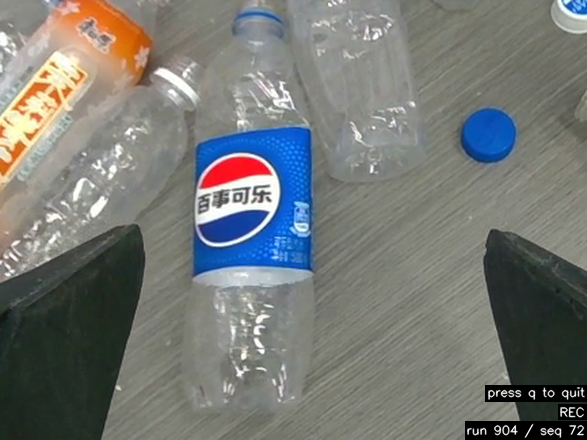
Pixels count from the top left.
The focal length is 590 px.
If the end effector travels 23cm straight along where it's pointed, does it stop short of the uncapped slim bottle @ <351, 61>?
no
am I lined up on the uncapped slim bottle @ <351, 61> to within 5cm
no
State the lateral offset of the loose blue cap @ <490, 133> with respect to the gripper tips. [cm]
9.9 to the right
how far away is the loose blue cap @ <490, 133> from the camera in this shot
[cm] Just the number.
33.3
